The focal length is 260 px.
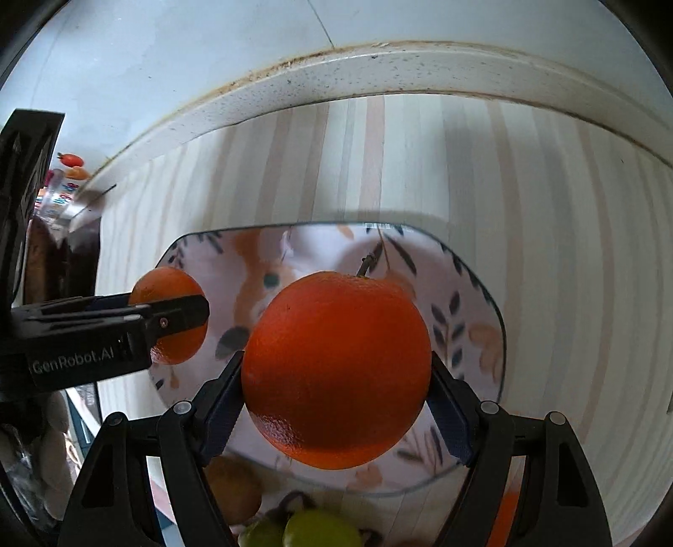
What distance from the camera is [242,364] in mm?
91

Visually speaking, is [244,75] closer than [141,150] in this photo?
Yes

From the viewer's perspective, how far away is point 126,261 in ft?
0.870

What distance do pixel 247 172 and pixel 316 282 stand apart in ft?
0.525

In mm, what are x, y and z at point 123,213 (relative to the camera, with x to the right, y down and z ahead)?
(-317, -109, 285)

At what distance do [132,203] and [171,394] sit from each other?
27.7cm

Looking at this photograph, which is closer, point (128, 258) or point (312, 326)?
point (312, 326)

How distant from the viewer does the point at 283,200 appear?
185mm

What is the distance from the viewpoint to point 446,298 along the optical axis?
0.127 m

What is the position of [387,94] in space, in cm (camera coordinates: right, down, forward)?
(4.3, -15.5, 16.6)

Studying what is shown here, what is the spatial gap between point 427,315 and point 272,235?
4.02 inches

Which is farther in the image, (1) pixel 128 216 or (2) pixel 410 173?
(1) pixel 128 216

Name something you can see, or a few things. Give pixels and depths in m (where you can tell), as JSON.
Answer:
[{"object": "dark stove", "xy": [63, 261]}, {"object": "stem", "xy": [364, 266], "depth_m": 0.145}]

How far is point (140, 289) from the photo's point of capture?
0.439 ft

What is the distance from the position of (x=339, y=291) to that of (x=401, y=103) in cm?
16.7

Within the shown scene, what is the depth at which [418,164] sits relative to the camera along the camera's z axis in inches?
6.07

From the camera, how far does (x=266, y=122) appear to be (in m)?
0.201

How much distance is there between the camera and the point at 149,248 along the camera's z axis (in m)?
0.244
